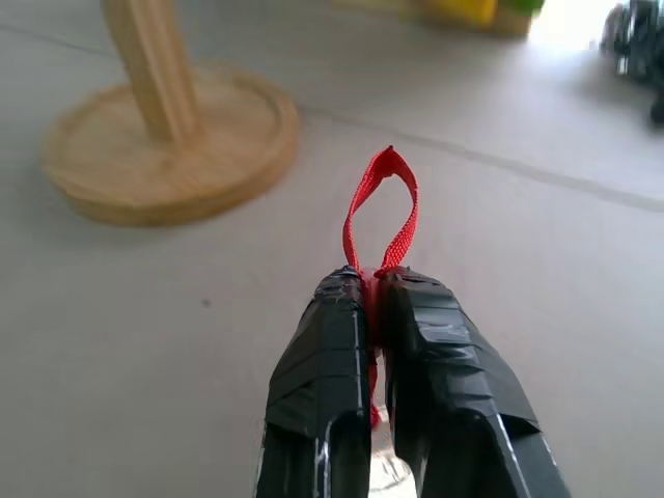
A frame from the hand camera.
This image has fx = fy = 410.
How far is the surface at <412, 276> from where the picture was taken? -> about 8.8 centimetres
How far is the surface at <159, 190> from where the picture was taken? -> about 18.7 centimetres
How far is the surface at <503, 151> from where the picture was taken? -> about 22.4 centimetres
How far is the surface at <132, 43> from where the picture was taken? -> about 17.2 centimetres
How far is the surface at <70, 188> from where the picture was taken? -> about 18.7 centimetres
